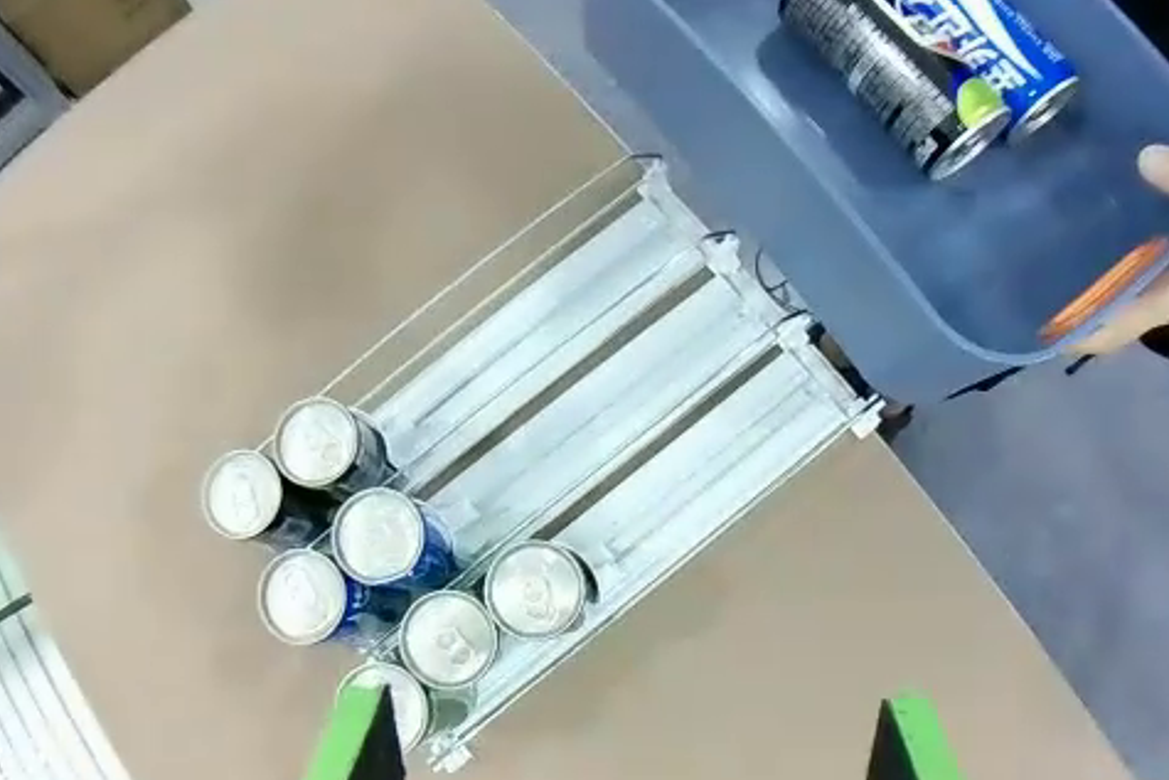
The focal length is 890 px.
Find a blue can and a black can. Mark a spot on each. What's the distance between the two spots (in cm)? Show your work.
Blue can: pixel (390, 540), depth ≈ 46.0 cm
Black can: pixel (247, 503), depth ≈ 48.2 cm
Gap in the image plane ≈ 9.5 cm
Depth gap = 48.2 − 46.0 = 2.2 cm
Straight-line distance = √(gap in the image plane² + depth gap²) = √(9.5² + 2.2²) = 9.8 cm
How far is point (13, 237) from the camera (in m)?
0.661
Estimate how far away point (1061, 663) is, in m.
1.472
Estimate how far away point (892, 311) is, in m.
0.310
